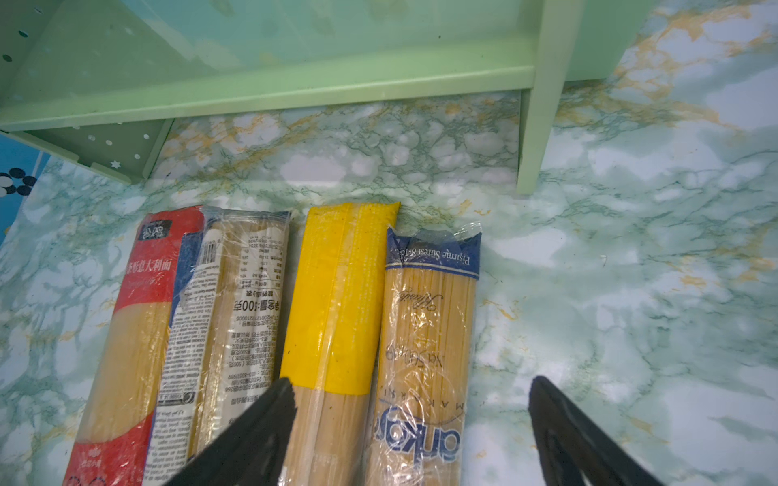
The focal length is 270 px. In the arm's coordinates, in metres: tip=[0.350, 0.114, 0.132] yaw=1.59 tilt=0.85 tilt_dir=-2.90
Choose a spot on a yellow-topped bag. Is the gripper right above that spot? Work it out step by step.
Yellow-topped bag: at (333, 329)
Going straight down, the gripper lands at: (442, 367)
Gap right in the image ≈ -0.081 m
Gap up in the image ≈ 0.024 m
Image right, in the arm's axes = (cos(yaw), sin(yaw)) = (cos(1.59), sin(1.59)) = (-0.019, 1.000)
Image up, in the arm's axes = (-sin(yaw), cos(yaw)) = (-1.000, -0.019)
Move = gap right × image right + gap up × image up = -0.081 × (-0.019, 1.000) + 0.024 × (-1.000, -0.019) = (-0.022, -0.081) m
Goal = tip + move = (0.350, 0.114) + (-0.022, -0.081) = (0.328, 0.033) m
Distance to move = √((-0.022)² + (-0.081)²) = 0.084 m
Lined up (within 0.02 m)? 0.084 ≥ 0.02, so no
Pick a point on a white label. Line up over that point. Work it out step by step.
White label: at (179, 383)
Going straight down, the gripper lands at: (442, 367)
Gap right in the image ≈ -0.181 m
Gap up in the image ≈ -0.010 m
Image right, in the arm's axes = (cos(yaw), sin(yaw)) = (cos(1.59), sin(1.59)) = (-0.019, 1.000)
Image up, in the arm's axes = (-sin(yaw), cos(yaw)) = (-1.000, -0.019)
Move = gap right × image right + gap up × image up = -0.181 × (-0.019, 1.000) + (-0.010) × (-1.000, -0.019) = (0.013, -0.181) m
Goal = tip + move = (0.350, 0.114) + (0.013, -0.181) = (0.363, -0.067) m
Distance to move = √(0.013² + (-0.181)²) = 0.181 m
Lined up before moving (within 0.02 m)? 0.181 ≥ 0.02, so no
